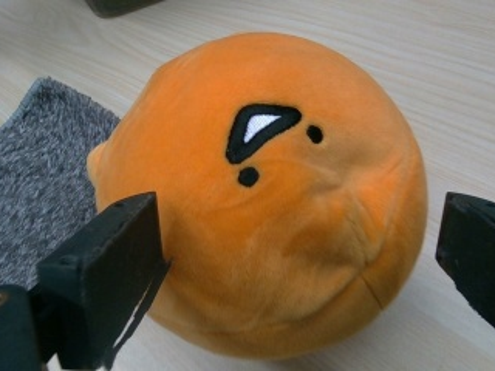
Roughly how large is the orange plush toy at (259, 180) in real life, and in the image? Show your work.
Actual span ~ 10.3 cm
Endpoints: (195, 47), (337, 340)
Span in the image = sqrt((337 - 195)**2 + (340 - 47)**2) = 326 px
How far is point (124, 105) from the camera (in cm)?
26.6
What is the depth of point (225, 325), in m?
0.099
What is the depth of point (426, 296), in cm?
16.2
